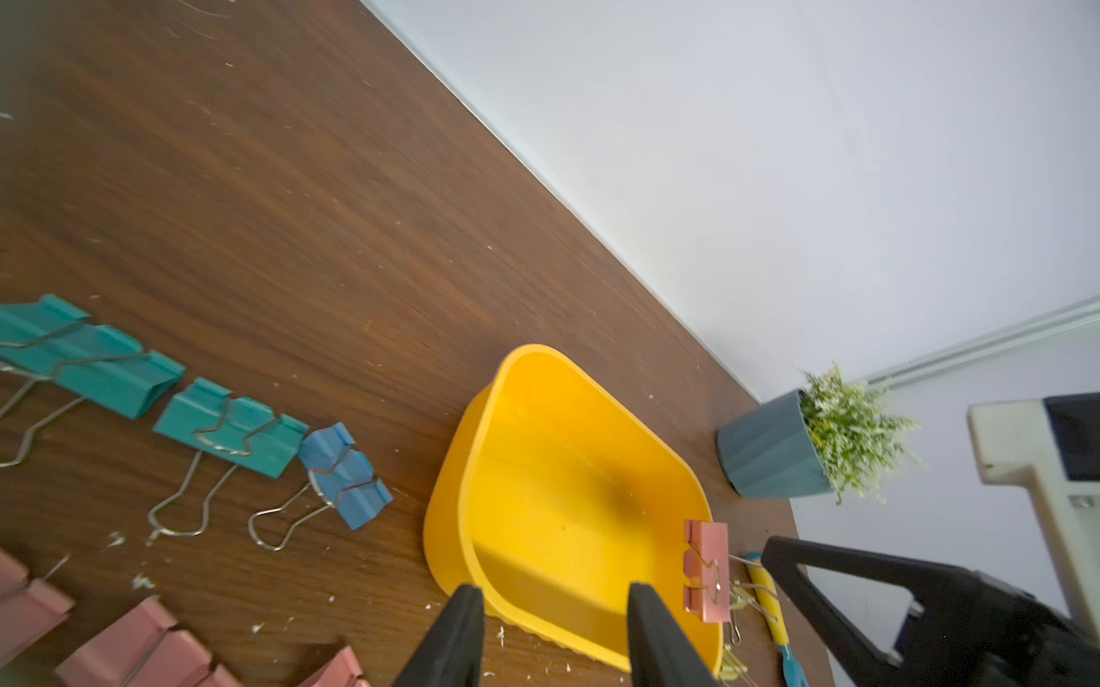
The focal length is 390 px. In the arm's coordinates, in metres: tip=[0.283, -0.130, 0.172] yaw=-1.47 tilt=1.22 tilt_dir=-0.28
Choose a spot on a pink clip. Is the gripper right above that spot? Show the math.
Pink clip: pixel (708, 535)
Spot straight below the gripper: (325, 621)
Gap right in the picture ≈ 0.160 m
Gap up in the picture ≈ 0.041 m
Picture right, in the arm's axes = (cos(yaw), sin(yaw)) = (cos(-1.47), sin(-1.47)) = (0.101, -0.995)
Picture up, in the arm's axes = (-sin(yaw), cos(yaw)) = (0.995, 0.101)
Move = gap right × picture right + gap up × picture up = 0.160 × (0.101, -0.995) + 0.041 × (0.995, 0.101) = (0.057, -0.155) m
New position = tip + move = (0.283, -0.130) + (0.057, -0.155) = (0.340, -0.285) m
Length of the move = √(0.057² + (-0.155)²) = 0.165 m
Lined up (within 0.02 m)? 0.165 ≥ 0.02, so no
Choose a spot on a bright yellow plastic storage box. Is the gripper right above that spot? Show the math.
Bright yellow plastic storage box: pixel (567, 497)
Spot straight below the gripper: (325, 621)
Gap right in the picture ≈ 0.164 m
Gap up in the picture ≈ 0.089 m
Picture right, in the arm's axes = (cos(yaw), sin(yaw)) = (cos(-1.47), sin(-1.47)) = (0.101, -0.995)
Picture up, in the arm's axes = (-sin(yaw), cos(yaw)) = (0.995, 0.101)
Move = gap right × picture right + gap up × picture up = 0.164 × (0.101, -0.995) + 0.089 × (0.995, 0.101) = (0.105, -0.154) m
New position = tip + move = (0.283, -0.130) + (0.105, -0.154) = (0.388, -0.284) m
Length of the move = √(0.105² + (-0.154)²) = 0.186 m
Lined up (within 0.02 m)? 0.186 ≥ 0.02, so no
